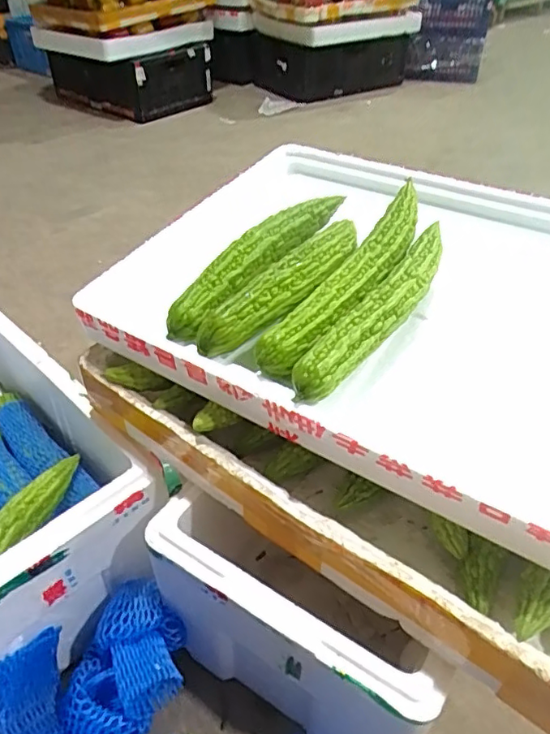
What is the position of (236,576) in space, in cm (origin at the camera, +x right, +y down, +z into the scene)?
(-3.4, 18.5, 48.5)

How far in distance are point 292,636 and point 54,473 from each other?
0.343m

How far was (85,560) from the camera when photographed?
55.5 centimetres

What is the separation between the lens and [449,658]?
433 mm

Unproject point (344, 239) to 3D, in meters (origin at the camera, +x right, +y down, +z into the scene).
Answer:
(0.076, -0.140, 0.603)

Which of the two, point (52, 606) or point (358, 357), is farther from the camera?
point (52, 606)

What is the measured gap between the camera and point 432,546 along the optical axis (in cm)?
48.4

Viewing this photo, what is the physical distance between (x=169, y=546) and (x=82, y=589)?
0.140 m

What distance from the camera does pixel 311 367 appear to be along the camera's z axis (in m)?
0.455

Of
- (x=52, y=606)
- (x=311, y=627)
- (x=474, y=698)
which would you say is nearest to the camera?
(x=311, y=627)

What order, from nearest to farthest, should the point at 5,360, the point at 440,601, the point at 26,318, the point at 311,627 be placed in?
the point at 440,601, the point at 311,627, the point at 5,360, the point at 26,318

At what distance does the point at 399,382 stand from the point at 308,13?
2.419m

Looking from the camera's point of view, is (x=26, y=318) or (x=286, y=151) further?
(x=26, y=318)

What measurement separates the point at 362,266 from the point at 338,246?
0.051 m

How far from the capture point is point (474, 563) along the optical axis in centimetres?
44.0

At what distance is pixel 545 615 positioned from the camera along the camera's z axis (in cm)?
39.6

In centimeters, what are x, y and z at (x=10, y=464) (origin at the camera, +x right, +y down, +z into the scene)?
(-33.6, 12.3, 69.7)

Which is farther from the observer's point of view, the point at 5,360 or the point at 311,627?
the point at 5,360

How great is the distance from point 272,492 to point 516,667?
219mm

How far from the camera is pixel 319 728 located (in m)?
0.534

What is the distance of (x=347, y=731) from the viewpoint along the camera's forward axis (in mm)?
499

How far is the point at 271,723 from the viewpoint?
0.605m
